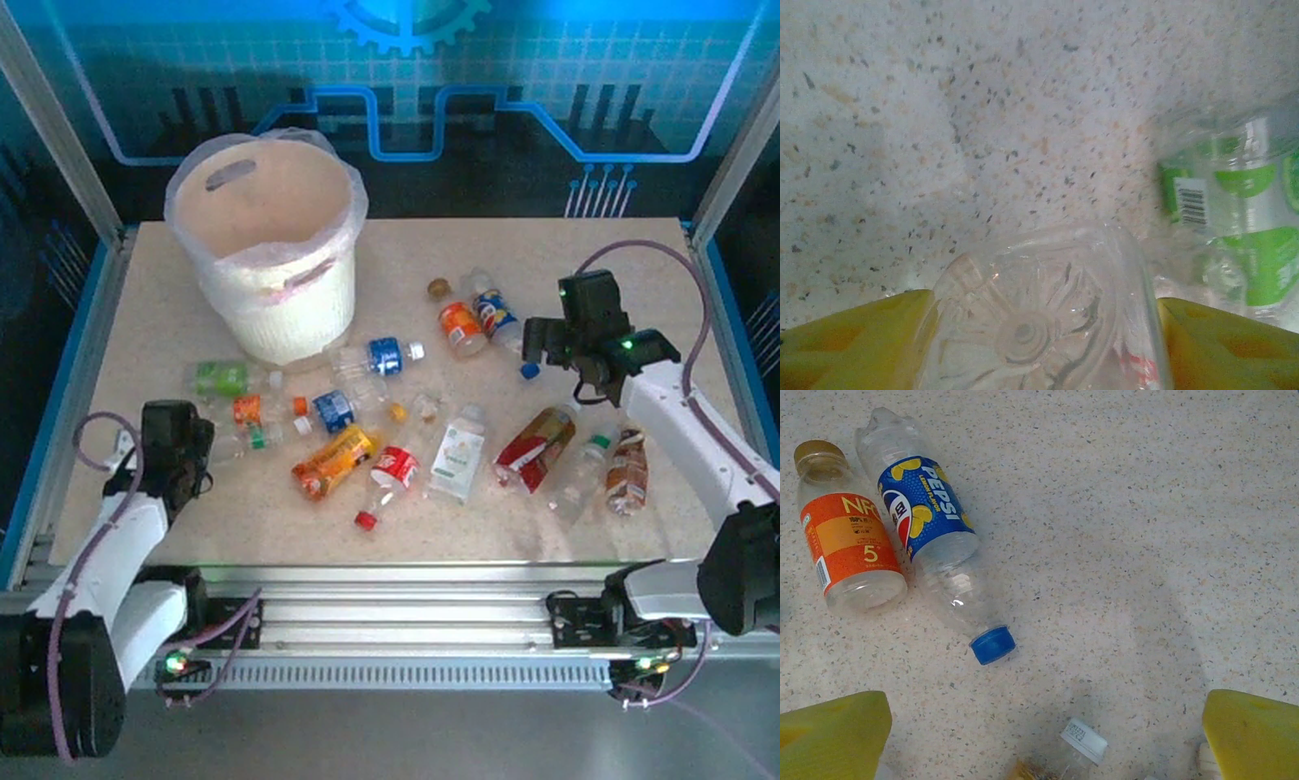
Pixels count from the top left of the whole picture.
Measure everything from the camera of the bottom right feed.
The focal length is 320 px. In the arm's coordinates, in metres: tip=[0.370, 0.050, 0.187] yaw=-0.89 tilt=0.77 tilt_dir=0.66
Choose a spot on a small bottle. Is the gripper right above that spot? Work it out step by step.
Small bottle: at (1084, 741)
Where the gripper would land: (1040, 697)
Offset right in the picture ≈ 0.029 m
Offset up in the picture ≈ -0.028 m
Picture right, in the arm's axes = (cos(yaw), sin(yaw)) = (cos(-0.89), sin(-0.89)) = (0.629, -0.777)
Picture up, in the arm's axes = (-sin(yaw), cos(yaw)) = (0.777, 0.629)
Move = offset right × picture right + offset up × picture up = 0.029 × (0.629, -0.777) + (-0.028) × (0.777, 0.629) = (-0.004, -0.040) m
Goal = tip + move = (0.370, 0.050) + (-0.004, -0.040) = (0.366, 0.010) m
Distance to move = √((-0.004)² + (-0.040)²) = 0.040 m
Lined up (within 0.02 m)? 0.040 ≥ 0.02, so no
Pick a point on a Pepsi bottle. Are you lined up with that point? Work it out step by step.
Pepsi bottle: at (930, 512)
Where the gripper would land: (1040, 697)
Offset right in the picture ≈ -0.083 m
Offset up in the picture ≈ 0.133 m
Picture right, in the arm's axes = (cos(yaw), sin(yaw)) = (cos(-0.89), sin(-0.89)) = (0.629, -0.777)
Picture up, in the arm's axes = (-sin(yaw), cos(yaw)) = (0.777, 0.629)
Move = offset right × picture right + offset up × picture up = -0.083 × (0.629, -0.777) + 0.133 × (0.777, 0.629) = (0.051, 0.148) m
Goal = tip + move = (0.370, 0.050) + (0.051, 0.148) = (0.421, 0.198) m
Distance to move = √(0.051² + 0.148²) = 0.157 m
Lined up (within 0.02 m)? 0.157 ≥ 0.02, so no
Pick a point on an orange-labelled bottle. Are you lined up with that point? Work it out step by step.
Orange-labelled bottle: at (849, 540)
Where the gripper would land: (1040, 697)
Offset right in the picture ≈ -0.142 m
Offset up in the picture ≈ 0.111 m
Picture right, in the arm's axes = (cos(yaw), sin(yaw)) = (cos(-0.89), sin(-0.89)) = (0.629, -0.777)
Picture up, in the arm's axes = (-sin(yaw), cos(yaw)) = (0.777, 0.629)
Move = offset right × picture right + offset up × picture up = -0.142 × (0.629, -0.777) + 0.111 × (0.777, 0.629) = (-0.003, 0.180) m
Goal = tip + move = (0.370, 0.050) + (-0.003, 0.180) = (0.367, 0.230) m
Distance to move = √((-0.003)² + 0.180²) = 0.180 m
Lined up (within 0.02 m)? 0.180 ≥ 0.02, so no
